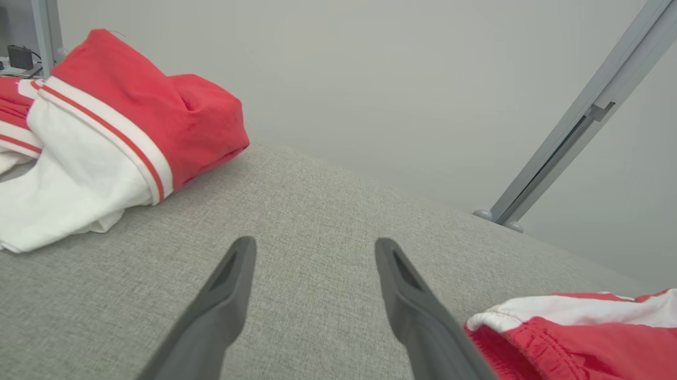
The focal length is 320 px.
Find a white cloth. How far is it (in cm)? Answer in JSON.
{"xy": [68, 199], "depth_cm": 18.3}
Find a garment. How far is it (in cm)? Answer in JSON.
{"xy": [137, 127], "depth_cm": 19.4}
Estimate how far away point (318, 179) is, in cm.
31.2
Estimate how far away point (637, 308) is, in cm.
23.0
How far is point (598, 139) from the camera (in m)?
0.532
